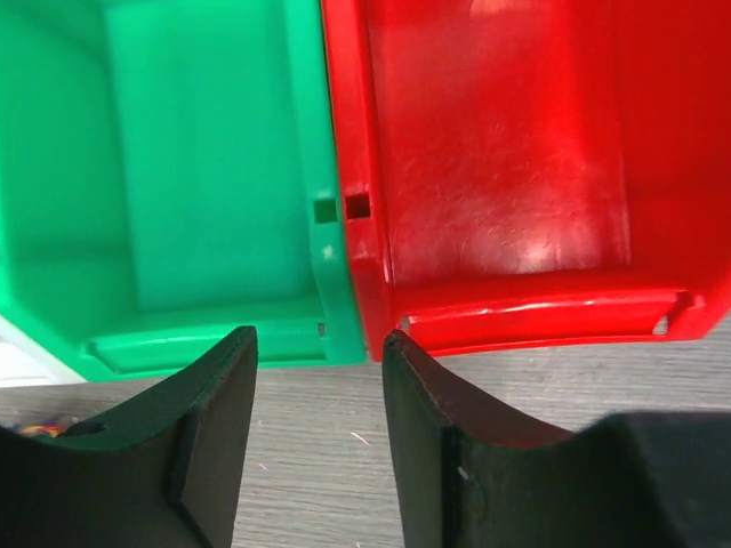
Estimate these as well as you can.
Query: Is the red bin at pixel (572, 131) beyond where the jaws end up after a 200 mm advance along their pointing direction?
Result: No.
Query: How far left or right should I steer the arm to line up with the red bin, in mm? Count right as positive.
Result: 105
